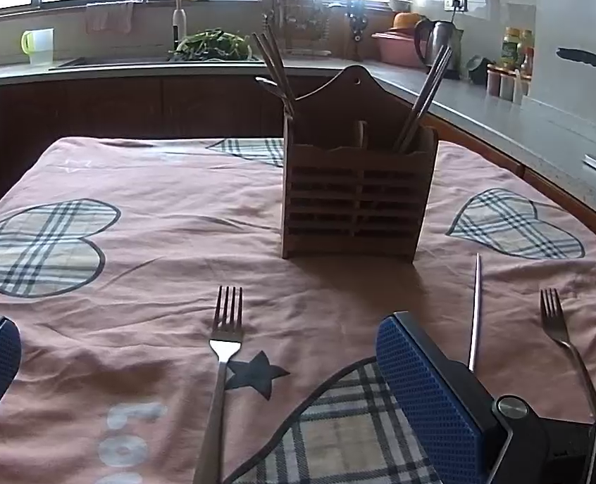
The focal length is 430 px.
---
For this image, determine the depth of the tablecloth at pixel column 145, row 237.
43.1 centimeters
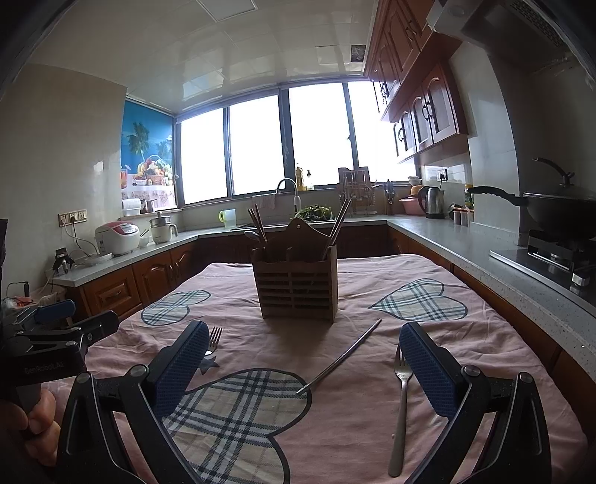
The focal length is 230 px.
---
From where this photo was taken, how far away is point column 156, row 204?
199.4 centimeters
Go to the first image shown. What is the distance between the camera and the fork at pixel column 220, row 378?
28.3 centimeters
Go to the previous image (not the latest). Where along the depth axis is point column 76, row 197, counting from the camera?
49.4 centimeters
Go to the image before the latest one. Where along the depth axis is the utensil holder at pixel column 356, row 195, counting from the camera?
40.9 centimeters
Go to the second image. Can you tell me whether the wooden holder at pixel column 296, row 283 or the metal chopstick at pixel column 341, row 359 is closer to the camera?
The metal chopstick
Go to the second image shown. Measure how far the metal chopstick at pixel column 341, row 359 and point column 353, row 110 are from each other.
238.3 centimeters
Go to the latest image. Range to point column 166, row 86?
145.5 centimeters
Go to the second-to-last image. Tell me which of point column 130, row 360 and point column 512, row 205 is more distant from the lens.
Point column 512, row 205
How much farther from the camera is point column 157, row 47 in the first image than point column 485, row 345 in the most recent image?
151.9 centimeters
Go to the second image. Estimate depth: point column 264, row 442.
16.9 centimeters
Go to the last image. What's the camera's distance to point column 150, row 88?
135.8 centimeters
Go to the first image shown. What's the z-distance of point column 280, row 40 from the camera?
172.7 centimeters
